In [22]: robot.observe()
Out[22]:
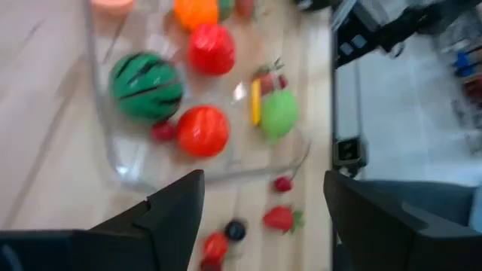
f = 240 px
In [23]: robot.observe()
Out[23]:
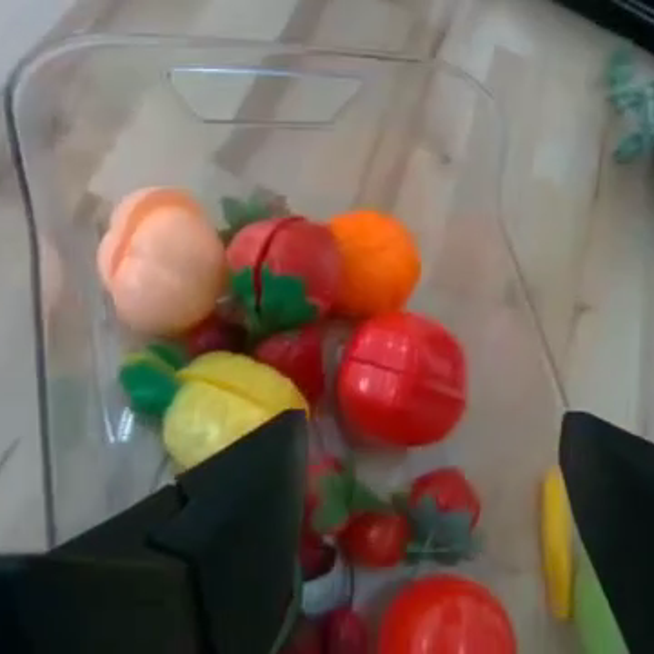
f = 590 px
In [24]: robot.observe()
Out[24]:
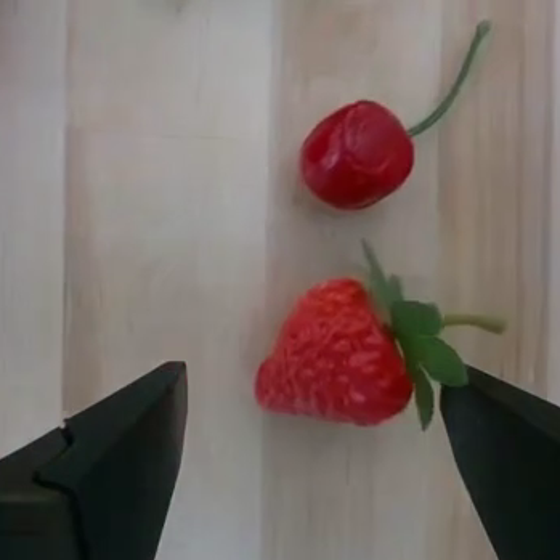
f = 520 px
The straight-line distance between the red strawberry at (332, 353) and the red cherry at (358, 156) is 4 centimetres.
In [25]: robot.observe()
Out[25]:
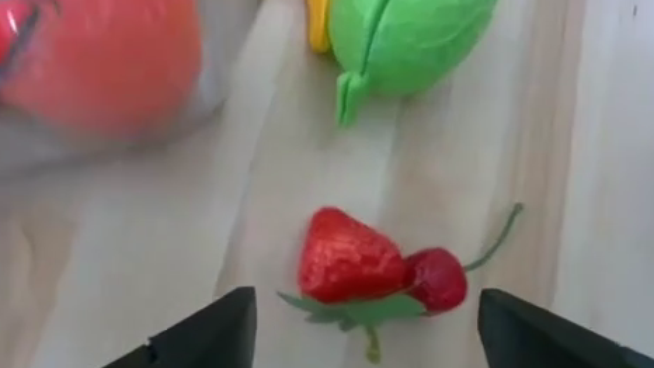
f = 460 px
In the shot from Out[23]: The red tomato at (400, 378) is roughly 5 centimetres across.
